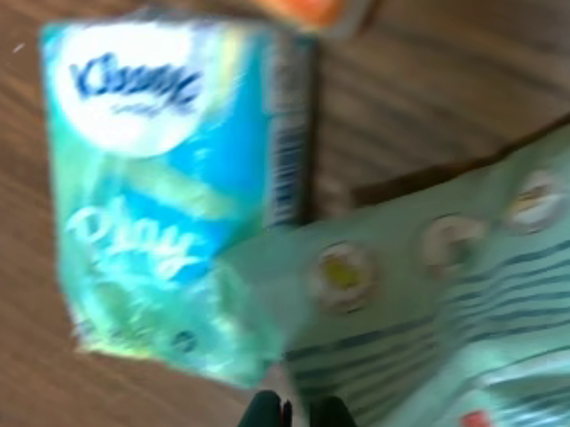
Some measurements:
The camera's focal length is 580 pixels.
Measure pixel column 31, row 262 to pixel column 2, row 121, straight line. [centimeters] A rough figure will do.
4 centimeters
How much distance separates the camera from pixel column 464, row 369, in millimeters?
99 millimeters
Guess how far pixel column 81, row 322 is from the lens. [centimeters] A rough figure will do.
13 centimeters
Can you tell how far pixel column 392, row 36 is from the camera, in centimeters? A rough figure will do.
12 centimeters
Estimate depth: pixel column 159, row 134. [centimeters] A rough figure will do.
11 centimeters
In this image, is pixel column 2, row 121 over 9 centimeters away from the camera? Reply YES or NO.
YES
